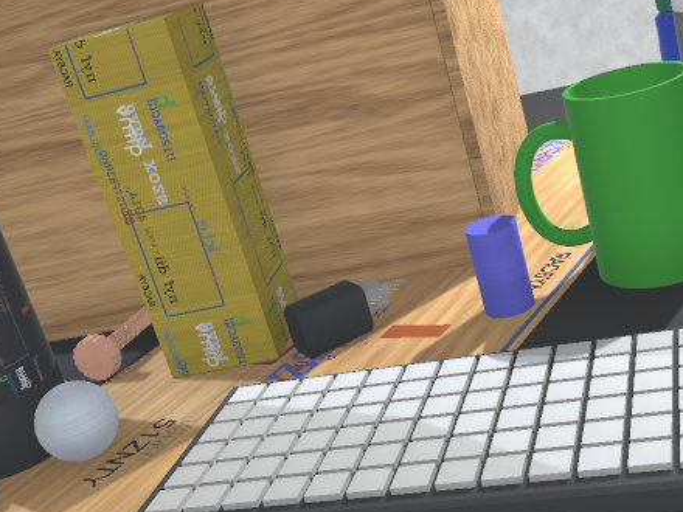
Input: Which is at less depth: point (679, 444) or the mug at (634, 176)? Reply in plain English.
Output: Comparing point (679, 444) and the mug at (634, 176), the smaller distance from the camera belongs to point (679, 444).
Input: Please report the distance between the lens and point (303, 109). No need to be exact. Reply in plain English.
Output: Relative to the camera, point (303, 109) sits at a depth of 66 centimetres.
Input: Compare the cylinder at (500, 266) with the bolt at (104, 351): which one is closer to the camera? Reply in plain English.
Output: Checking the cylinder at (500, 266) against the bolt at (104, 351), the one with less depth is the cylinder.
